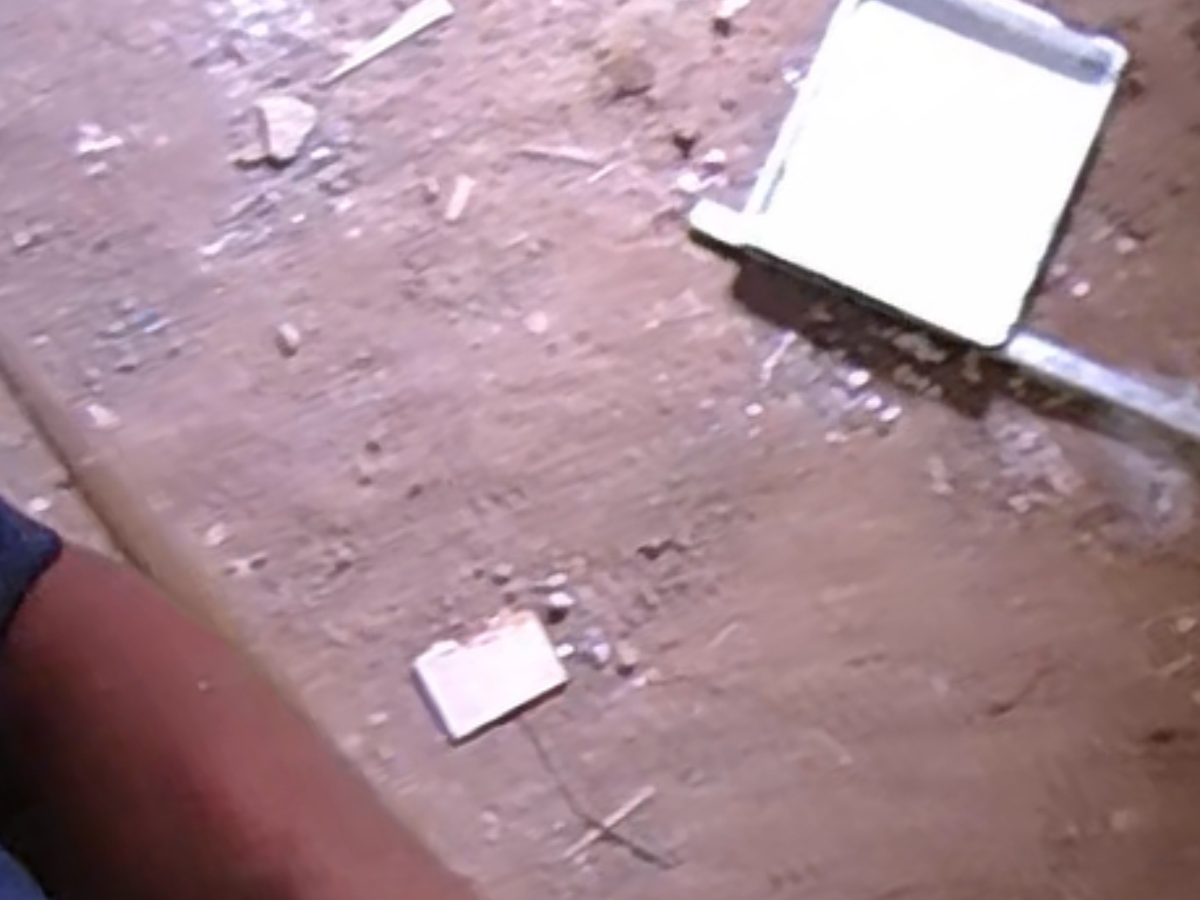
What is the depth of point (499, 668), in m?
1.553
